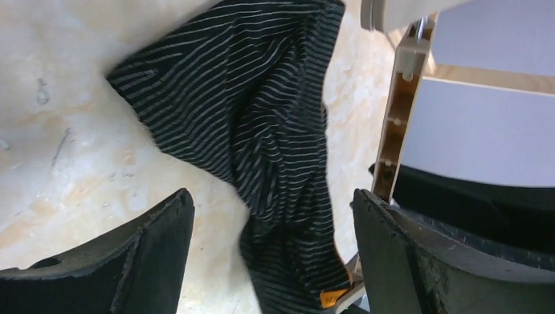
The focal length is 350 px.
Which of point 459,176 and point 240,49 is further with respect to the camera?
point 459,176

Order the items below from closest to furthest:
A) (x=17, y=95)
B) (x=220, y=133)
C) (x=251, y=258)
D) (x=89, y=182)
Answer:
(x=17, y=95) → (x=89, y=182) → (x=220, y=133) → (x=251, y=258)

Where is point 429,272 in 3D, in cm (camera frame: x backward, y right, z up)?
(-7.8, 3.4, -2.6)

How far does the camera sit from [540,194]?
0.19 metres

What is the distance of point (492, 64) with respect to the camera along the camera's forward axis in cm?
60.8

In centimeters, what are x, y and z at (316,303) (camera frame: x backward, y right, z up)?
(-26.3, 3.0, -11.1)

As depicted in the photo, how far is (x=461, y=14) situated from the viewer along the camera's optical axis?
24.19 inches

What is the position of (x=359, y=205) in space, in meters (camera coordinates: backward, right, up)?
(-0.138, 0.032, -0.019)

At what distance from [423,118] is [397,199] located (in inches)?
20.67

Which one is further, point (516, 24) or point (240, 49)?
point (516, 24)

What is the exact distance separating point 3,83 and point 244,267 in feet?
0.76

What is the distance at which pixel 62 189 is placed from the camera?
0.528 feet

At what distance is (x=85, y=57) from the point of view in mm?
155

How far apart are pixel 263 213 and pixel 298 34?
0.14 meters

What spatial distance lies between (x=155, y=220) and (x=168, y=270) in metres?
0.02

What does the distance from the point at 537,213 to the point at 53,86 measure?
0.800ft

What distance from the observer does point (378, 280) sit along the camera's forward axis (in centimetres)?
11.4

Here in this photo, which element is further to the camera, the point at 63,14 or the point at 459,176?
the point at 459,176

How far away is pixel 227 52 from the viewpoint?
0.21 meters

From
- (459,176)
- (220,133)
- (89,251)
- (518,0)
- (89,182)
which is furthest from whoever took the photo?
(459,176)

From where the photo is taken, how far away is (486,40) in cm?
60.4

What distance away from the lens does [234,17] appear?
0.21 meters

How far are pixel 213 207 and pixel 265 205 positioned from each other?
4.2cm
